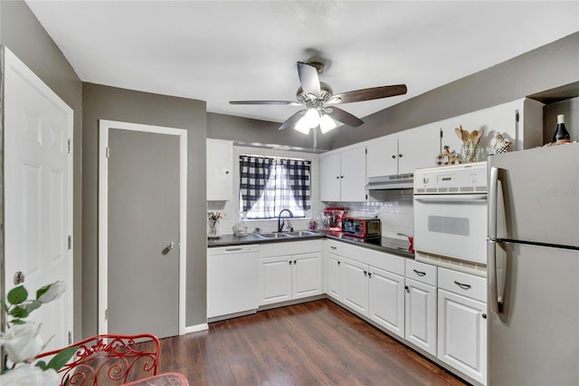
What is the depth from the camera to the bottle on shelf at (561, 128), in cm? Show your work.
Edges: (562, 114), (561, 143)
Actual size across the view: about 20.1 cm
Size in the image = sqrt((562 - 561)^2 + (143 - 114)^2) = 29 px
Focal length: about 270 px
Distance from the camera = focal length * actual size / size in the image = 270 * 20.1 / 29 = 187.1 cm
